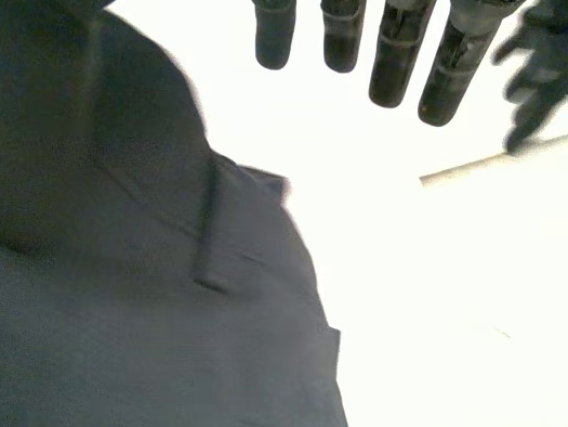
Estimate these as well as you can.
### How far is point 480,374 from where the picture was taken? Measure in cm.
Around 67.1 cm.

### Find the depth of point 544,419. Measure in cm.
Around 60.0 cm.

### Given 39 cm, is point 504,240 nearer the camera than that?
No.

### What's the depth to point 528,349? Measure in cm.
Around 65.7 cm.

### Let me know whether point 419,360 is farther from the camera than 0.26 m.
Yes.

